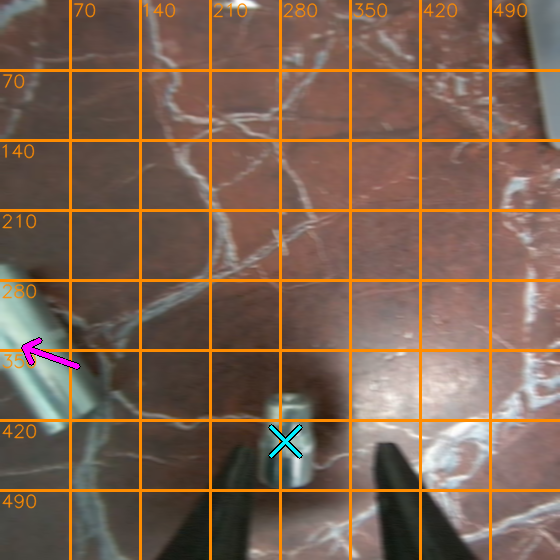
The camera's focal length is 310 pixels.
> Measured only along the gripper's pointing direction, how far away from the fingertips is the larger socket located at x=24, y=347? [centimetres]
0.9 cm
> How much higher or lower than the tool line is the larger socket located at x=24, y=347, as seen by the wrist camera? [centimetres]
3.1 cm up
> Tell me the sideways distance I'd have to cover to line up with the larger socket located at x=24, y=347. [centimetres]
8.3 cm to the left
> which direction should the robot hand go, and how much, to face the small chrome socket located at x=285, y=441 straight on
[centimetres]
0.9 cm to the left, then 0.0 cm up
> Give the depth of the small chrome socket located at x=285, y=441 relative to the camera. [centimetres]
9.9 cm
